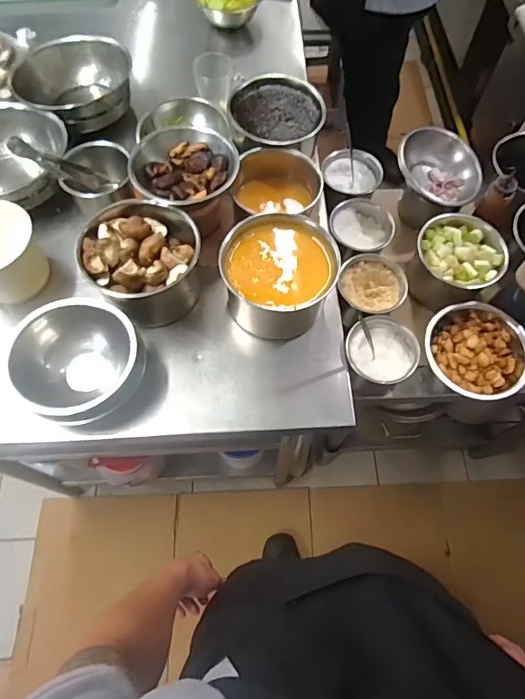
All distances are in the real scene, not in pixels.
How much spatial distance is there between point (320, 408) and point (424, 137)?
0.56 metres

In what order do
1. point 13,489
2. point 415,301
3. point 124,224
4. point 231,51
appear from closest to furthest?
point 124,224, point 415,301, point 231,51, point 13,489

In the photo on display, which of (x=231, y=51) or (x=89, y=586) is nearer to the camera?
(x=231, y=51)

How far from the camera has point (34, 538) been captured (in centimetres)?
138.4

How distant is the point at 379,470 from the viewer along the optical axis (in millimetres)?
1475

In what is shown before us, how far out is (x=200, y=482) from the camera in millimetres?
1452

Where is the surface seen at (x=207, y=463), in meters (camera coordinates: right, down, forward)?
(-0.160, 0.338, 1.336)

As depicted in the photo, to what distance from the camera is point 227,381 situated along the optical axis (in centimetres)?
69.4

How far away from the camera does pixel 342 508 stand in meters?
1.43

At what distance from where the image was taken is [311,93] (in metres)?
0.80

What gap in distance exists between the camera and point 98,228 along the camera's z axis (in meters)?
0.67

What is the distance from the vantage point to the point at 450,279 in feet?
2.51

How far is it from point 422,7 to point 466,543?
4.956ft

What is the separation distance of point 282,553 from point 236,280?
994mm

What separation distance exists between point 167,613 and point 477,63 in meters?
2.15

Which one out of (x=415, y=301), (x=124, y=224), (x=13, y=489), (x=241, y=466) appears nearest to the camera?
(x=124, y=224)

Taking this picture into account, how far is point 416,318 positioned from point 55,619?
1.32 metres

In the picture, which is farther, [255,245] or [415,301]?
[415,301]

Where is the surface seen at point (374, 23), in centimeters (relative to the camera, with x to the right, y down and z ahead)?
(32.8, -95.4, 129.1)

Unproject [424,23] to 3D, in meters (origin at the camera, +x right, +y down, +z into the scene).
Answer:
(0.793, -1.598, 2.151)

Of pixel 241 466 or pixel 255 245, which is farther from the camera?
pixel 241 466

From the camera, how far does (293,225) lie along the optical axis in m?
0.68

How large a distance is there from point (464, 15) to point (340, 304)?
169.7 cm
